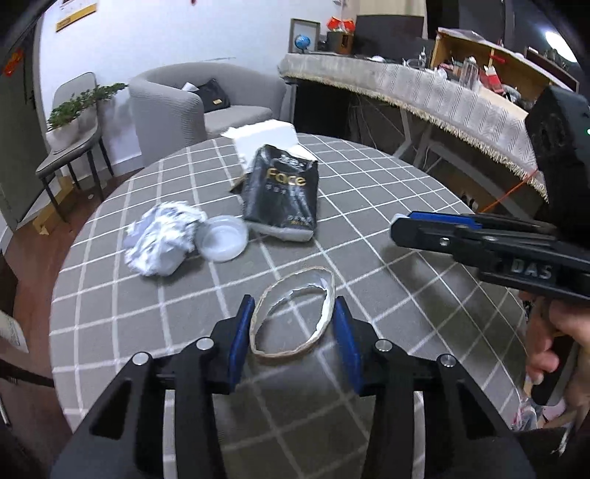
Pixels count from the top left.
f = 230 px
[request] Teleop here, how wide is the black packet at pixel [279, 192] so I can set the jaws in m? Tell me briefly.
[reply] Approximately 0.058 m.
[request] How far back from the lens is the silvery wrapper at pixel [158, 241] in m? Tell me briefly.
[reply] About 0.122 m.
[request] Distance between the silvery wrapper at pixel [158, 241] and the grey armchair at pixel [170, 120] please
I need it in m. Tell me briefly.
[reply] Around 0.785 m, point to point.
